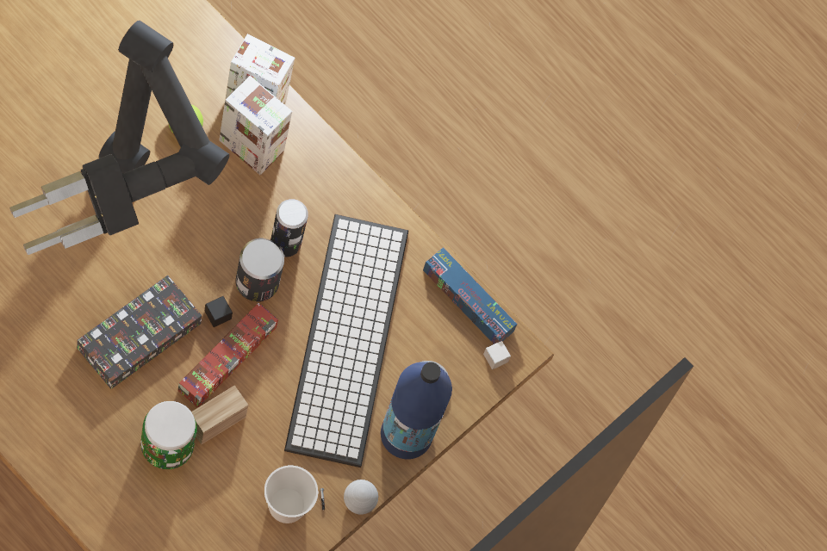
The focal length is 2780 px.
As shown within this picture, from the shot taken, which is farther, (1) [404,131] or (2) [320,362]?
(1) [404,131]

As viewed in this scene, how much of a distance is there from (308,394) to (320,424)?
2.20 inches

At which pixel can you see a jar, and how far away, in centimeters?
(168, 435), 446.4 centimeters

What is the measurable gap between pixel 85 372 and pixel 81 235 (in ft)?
1.105

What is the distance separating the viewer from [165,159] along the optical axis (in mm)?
4360

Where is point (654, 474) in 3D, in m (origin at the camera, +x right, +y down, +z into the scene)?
(0.475, 0.393, 5.473)

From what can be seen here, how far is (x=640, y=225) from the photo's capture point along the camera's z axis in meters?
5.671

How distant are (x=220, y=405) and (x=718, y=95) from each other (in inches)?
66.48

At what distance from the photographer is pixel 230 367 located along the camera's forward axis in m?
4.592

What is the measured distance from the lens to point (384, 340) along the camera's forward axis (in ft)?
15.326

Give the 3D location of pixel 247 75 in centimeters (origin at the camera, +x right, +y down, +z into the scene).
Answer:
(-27.9, -33.8, 467.9)

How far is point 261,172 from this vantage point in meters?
4.763

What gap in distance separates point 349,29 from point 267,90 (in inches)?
44.36

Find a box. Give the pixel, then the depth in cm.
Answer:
(227, 355), 460.0 cm

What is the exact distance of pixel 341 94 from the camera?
569.5 cm

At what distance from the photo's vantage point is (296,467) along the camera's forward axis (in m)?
4.501

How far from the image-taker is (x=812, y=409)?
556.8cm

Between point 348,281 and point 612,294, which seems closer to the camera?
point 348,281
